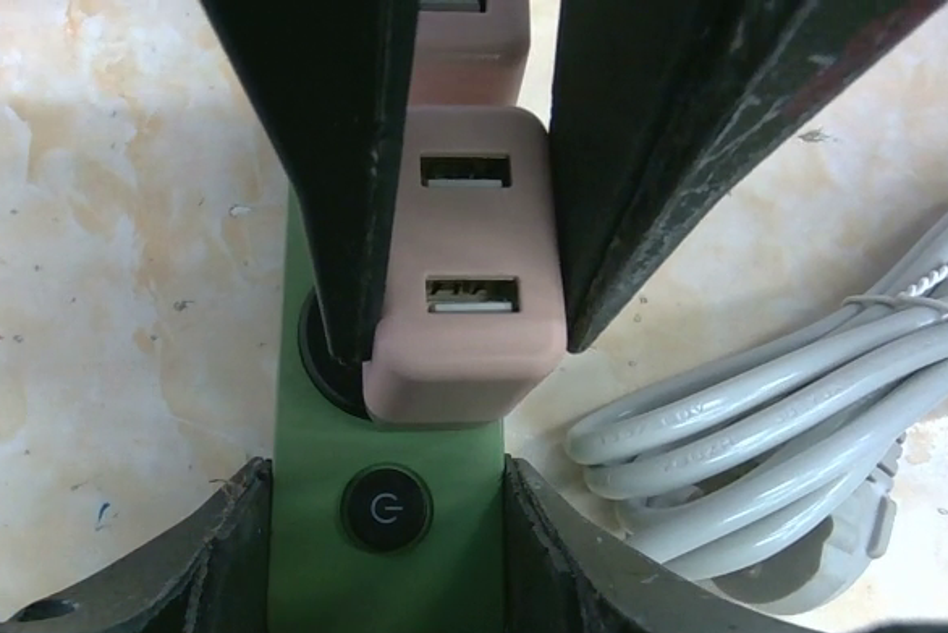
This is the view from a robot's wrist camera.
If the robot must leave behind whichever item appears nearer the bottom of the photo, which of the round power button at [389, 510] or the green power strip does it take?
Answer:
the round power button
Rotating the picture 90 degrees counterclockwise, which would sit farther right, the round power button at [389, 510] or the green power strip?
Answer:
the green power strip
